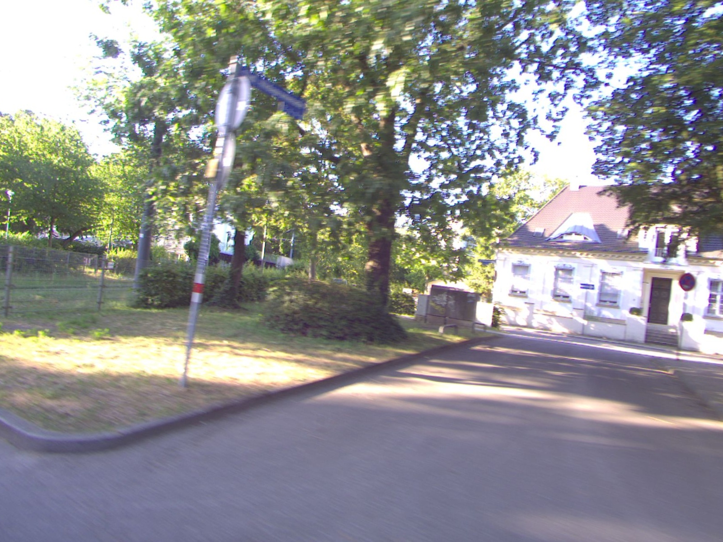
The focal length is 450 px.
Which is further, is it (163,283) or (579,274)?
(579,274)

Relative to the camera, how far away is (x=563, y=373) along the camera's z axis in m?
9.48

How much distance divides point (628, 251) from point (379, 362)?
26.0 m

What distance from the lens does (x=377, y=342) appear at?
955 centimetres

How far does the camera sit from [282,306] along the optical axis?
987cm

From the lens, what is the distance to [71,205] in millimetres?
25462

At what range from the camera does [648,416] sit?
6.49 metres

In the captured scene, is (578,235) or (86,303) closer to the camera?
(86,303)

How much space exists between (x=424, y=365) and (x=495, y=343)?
6.33m

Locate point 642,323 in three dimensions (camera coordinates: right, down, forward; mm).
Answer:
(15668, 2822, 24879)

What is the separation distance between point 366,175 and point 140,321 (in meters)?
5.97

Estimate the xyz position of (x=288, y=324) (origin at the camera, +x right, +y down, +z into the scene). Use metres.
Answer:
(-1.60, 1.15, 9.80)

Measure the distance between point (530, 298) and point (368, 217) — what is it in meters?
25.4

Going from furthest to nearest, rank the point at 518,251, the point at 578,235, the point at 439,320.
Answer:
the point at 578,235 → the point at 518,251 → the point at 439,320

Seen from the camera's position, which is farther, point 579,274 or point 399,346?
point 579,274

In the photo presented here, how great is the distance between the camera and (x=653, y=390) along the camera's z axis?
8673 mm

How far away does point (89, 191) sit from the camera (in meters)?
25.5

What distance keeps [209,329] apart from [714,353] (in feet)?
84.4

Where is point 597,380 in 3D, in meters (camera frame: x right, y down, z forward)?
(4.81, 2.15, 9.07)

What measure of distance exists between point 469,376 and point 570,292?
972 inches

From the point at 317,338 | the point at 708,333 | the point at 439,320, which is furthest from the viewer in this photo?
the point at 708,333

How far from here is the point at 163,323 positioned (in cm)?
971

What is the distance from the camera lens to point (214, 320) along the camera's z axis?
10.9 metres
